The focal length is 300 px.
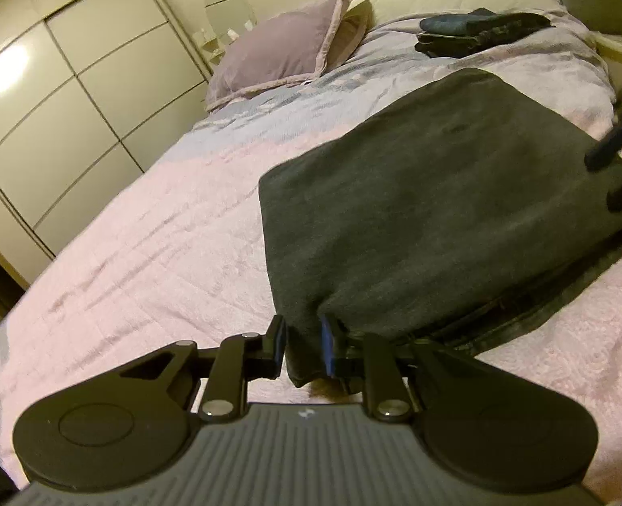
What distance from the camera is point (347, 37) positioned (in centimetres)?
89.6

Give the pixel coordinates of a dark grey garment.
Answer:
[433, 201]

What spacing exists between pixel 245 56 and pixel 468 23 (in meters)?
0.86

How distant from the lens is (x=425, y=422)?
0.176ft

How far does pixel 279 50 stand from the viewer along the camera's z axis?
881mm

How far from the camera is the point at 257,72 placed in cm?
95.7

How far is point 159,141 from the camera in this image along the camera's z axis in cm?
184.7

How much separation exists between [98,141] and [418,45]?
1.94m

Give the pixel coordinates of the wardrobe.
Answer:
[51,113]

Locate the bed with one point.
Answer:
[151, 242]

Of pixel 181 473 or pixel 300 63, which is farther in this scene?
pixel 300 63

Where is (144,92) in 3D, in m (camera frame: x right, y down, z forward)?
(-1.199, -1.155, 1.678)

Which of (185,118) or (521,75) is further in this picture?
(185,118)

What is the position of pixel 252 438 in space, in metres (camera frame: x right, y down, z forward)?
(-0.012, 0.038, 0.052)

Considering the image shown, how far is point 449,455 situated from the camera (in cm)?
4.3

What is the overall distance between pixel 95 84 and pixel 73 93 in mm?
177

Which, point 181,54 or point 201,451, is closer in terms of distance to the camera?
point 201,451

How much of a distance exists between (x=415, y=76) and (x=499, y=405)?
0.54m

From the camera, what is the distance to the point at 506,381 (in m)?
0.06

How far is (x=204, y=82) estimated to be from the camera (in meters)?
1.99
